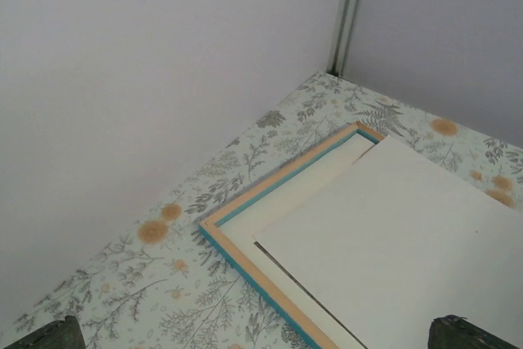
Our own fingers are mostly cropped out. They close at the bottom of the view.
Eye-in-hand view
> Tell me the horizontal and vertical moves to align the end effector with the floral cloth at (192, 346). No need to be exact.
left 6 cm, down 25 cm
> How far does the hand need to go straight ahead to be even with the floral cloth at (192, 346)? No need to be exact.
23 cm
